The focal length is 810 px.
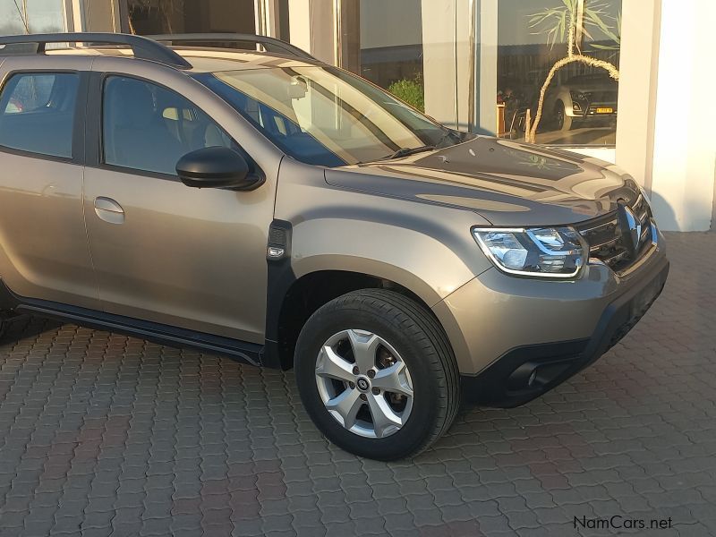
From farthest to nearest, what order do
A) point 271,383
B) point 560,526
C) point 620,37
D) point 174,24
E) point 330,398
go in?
point 174,24
point 620,37
point 271,383
point 330,398
point 560,526

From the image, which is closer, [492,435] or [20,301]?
[492,435]

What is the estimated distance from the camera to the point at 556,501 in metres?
3.30

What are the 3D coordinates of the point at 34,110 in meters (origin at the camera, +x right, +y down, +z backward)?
(-1.83, -0.89, -4.57)

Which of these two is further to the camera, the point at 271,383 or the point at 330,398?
the point at 271,383

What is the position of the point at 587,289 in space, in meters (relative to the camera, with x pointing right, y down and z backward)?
(0.93, 0.09, -3.27)

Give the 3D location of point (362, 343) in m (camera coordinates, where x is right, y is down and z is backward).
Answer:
(0.02, 0.32, -3.48)

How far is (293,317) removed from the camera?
3818mm

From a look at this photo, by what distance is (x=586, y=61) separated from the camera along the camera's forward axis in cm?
902

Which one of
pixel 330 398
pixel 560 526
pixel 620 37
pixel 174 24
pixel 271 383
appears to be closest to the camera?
pixel 560 526

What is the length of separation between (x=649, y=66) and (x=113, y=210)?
6.02 m

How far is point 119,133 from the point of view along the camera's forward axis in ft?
13.7

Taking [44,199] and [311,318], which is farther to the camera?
[44,199]

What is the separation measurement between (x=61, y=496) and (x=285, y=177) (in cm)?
169

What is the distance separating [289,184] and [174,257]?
72 cm

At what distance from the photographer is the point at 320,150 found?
387cm

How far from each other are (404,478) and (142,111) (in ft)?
7.35

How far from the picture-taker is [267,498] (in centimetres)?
339

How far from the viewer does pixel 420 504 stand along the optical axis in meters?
3.33

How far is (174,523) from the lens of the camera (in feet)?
10.6

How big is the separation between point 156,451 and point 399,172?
1.75 meters

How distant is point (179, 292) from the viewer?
3975 millimetres

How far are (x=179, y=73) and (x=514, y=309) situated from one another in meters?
2.04
